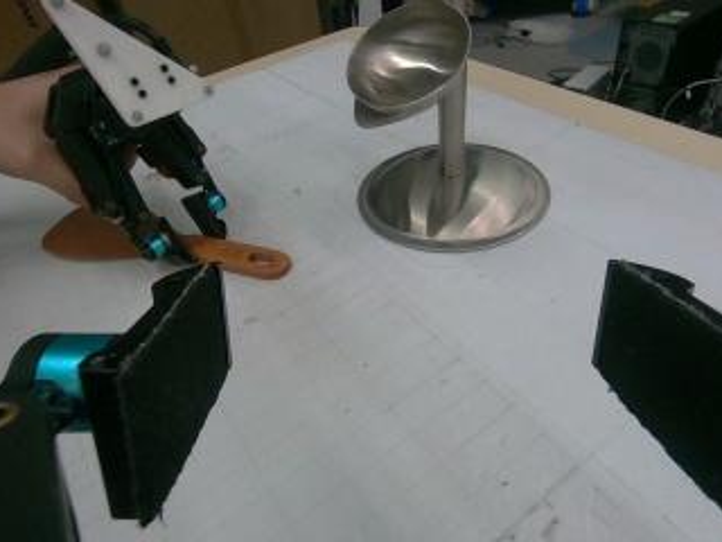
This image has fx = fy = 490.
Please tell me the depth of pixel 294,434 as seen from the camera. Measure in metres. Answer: The camera is 0.249 metres from pixel 294,434.
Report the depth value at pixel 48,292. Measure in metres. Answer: That's 0.357 metres.
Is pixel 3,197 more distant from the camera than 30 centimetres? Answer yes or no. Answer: Yes
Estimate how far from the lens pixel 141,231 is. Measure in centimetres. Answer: Maybe 32.7 centimetres.
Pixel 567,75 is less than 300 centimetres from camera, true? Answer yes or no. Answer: Yes
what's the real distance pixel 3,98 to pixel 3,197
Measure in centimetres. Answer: approx 21.5 centimetres
